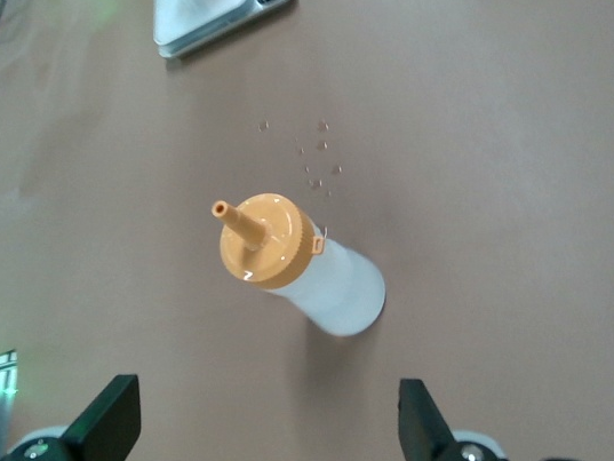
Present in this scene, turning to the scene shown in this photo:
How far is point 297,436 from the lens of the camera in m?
0.359

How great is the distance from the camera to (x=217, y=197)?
0.487 m

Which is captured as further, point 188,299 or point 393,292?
point 188,299

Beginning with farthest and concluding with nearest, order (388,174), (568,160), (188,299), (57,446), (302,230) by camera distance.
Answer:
(188,299), (388,174), (568,160), (302,230), (57,446)

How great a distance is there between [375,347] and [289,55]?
13.81 inches

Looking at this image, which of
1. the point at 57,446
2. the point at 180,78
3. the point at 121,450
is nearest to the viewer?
the point at 57,446

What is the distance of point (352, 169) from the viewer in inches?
16.89

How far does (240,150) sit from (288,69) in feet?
0.370

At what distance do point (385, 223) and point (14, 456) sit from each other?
0.329m

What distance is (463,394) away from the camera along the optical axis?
32.2cm

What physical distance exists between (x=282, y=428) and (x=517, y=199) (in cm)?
26.7

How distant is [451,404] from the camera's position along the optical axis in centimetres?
32.3

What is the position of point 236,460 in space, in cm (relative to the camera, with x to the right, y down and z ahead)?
(-6.0, 19.4, 37.2)

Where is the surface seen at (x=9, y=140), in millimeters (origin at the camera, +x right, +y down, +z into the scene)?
(-490, -149, 715)

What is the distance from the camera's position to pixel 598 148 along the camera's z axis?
0.345m

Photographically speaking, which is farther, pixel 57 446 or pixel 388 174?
pixel 388 174

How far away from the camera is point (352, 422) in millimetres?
346

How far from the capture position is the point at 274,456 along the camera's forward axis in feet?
1.182

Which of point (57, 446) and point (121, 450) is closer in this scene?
point (57, 446)

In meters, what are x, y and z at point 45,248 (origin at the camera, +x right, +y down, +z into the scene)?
(-0.347, 0.024, 0.578)

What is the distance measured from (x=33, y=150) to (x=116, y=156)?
19.3cm

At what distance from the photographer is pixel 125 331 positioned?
0.473 metres

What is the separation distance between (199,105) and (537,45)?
379 millimetres
